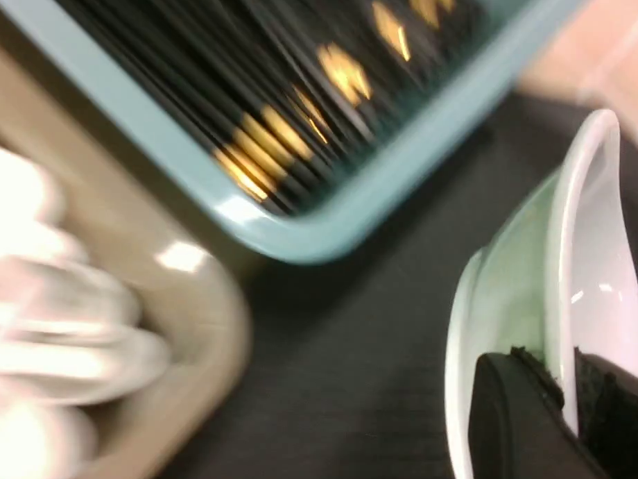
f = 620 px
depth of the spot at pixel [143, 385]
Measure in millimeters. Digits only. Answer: 284
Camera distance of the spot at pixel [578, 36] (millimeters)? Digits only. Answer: 413
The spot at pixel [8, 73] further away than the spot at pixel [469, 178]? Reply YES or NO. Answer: NO
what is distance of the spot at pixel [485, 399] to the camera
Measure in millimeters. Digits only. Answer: 104
